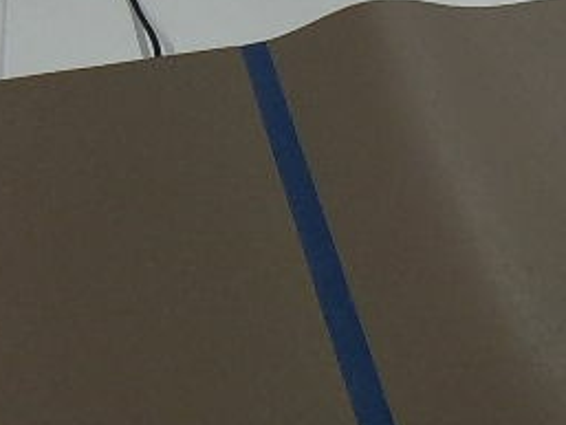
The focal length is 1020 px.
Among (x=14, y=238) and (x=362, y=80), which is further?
(x=362, y=80)

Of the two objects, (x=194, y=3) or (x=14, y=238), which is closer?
(x=14, y=238)

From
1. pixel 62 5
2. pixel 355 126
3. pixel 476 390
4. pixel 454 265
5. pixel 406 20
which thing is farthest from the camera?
pixel 62 5

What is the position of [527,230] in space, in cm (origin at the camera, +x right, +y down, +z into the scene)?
(8.1, 0.6, 33.3)

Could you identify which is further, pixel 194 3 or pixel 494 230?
pixel 194 3

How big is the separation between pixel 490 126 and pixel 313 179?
68 mm

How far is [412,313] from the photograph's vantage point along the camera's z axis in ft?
1.03

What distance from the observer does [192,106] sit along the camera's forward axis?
14.86 inches

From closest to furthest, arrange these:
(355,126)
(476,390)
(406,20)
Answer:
1. (476,390)
2. (355,126)
3. (406,20)

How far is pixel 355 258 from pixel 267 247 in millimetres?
29

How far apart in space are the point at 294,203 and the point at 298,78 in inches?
2.42

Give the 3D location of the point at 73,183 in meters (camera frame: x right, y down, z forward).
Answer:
(-0.069, -0.009, 0.355)

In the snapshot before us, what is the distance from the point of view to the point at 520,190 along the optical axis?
344 mm

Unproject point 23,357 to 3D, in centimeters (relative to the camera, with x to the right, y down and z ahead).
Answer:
(-7.5, 4.2, 31.0)

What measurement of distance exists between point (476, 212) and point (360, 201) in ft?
0.13

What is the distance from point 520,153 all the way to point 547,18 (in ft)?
0.26

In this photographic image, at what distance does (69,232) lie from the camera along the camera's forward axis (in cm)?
34.0

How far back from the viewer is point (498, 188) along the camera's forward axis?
1.134 ft

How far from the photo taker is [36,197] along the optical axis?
35.1 centimetres

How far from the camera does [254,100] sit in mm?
379

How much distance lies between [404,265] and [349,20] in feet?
0.38

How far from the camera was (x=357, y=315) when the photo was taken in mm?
313

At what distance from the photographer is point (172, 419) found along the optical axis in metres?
0.29
